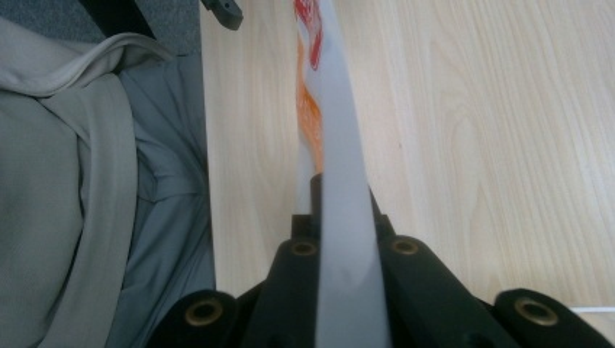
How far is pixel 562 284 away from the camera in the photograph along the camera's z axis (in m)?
0.284

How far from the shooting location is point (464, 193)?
0.987 feet

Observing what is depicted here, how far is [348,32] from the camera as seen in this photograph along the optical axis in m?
0.330

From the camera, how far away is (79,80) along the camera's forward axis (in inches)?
14.34

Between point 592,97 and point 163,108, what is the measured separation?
0.463 meters

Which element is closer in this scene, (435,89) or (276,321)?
(276,321)

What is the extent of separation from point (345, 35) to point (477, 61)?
0.139 metres

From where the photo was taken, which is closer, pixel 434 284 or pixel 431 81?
pixel 434 284

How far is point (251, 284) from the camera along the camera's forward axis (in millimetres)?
290

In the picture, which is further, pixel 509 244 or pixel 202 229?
pixel 202 229

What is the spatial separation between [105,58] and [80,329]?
0.311 metres

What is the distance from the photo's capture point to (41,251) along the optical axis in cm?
28.3

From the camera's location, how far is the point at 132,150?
0.338 metres

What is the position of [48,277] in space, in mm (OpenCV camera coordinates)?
(-237, 94, 287)

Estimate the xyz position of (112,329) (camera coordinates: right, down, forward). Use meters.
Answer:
(-0.202, 0.162, 0.326)

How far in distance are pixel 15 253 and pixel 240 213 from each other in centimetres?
19.5

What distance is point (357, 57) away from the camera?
326 mm
